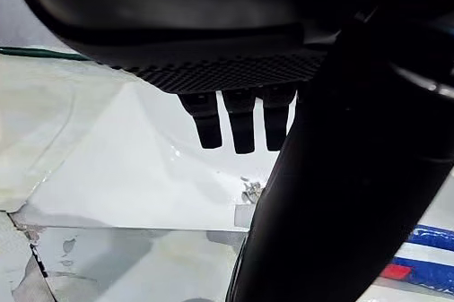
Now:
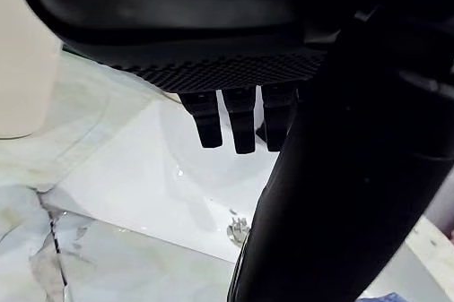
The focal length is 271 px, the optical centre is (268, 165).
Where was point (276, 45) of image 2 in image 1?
on the gripper
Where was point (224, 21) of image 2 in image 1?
on the gripper
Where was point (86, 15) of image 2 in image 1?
on the gripper
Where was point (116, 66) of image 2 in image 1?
on the gripper
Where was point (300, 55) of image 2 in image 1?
on the gripper
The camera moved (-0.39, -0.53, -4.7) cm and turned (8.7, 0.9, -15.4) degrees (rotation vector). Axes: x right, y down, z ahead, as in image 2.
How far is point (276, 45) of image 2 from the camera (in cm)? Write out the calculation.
Match in image 1: it moves with the camera, so can't triangulate
Depth by eye ≈ 5.7 cm
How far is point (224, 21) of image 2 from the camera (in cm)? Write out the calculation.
Match in image 1: it moves with the camera, so can't triangulate
Depth by eye ≈ 5.1 cm
